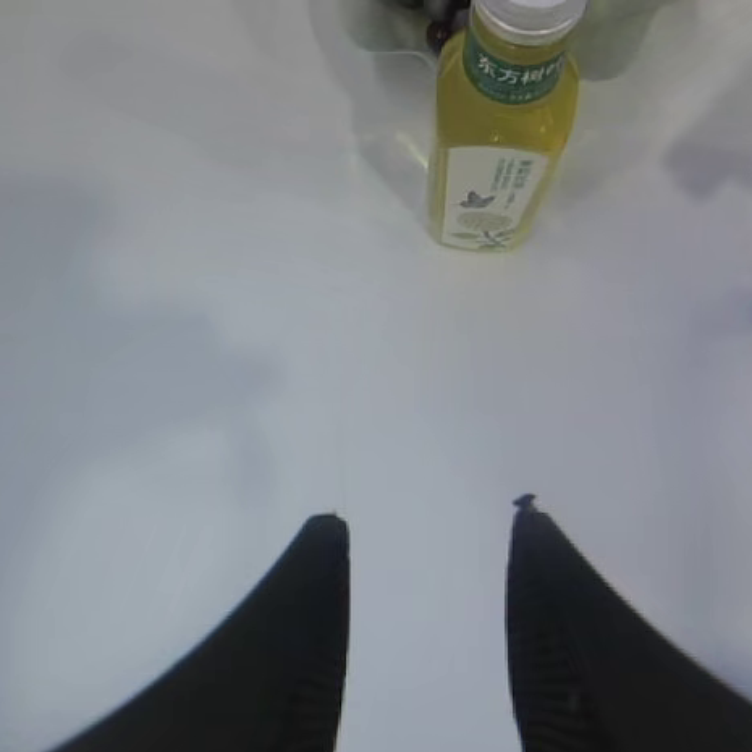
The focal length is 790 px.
How much do the fingers need to go left or right to get in line with the bottle at pixel 506,71? Measure in cm. Just the number. Positive means left.
-3.2

How far forward of the tool tip is the bottle at pixel 506,71, along the tool axis? Measure in cm. Just the number.
22.2

